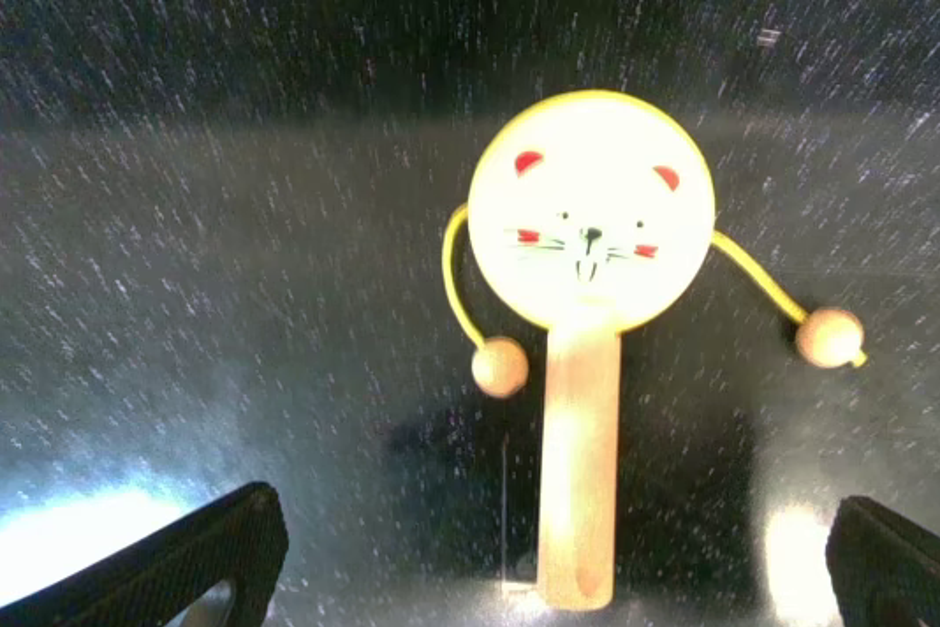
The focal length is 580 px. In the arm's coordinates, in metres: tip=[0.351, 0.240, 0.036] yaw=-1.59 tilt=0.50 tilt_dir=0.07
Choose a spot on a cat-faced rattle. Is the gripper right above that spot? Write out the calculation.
Cat-faced rattle: pixel (588, 217)
Where the gripper would land: (560, 486)
Gap right in the image ≈ 0.004 m
Gap up in the image ≈ 0.051 m
Image right, in the arm's axes = (cos(yaw), sin(yaw)) = (cos(-1.59), sin(-1.59)) = (-0.019, -1.000)
Image up, in the arm's axes = (-sin(yaw), cos(yaw)) = (1.000, -0.019)
Move = gap right · image right + gap up · image up = 0.004 · (-0.019, -1.000) + 0.051 · (1.000, -0.019) = (0.051, -0.005) m
Target = tip + move = (0.351, 0.240) + (0.051, -0.005) = (0.402, 0.235) m
Distance to move = √(0.051² + (-0.005)²) = 0.051 m
Lined up (within 0.02 m)? 0.051 ≥ 0.02, so no
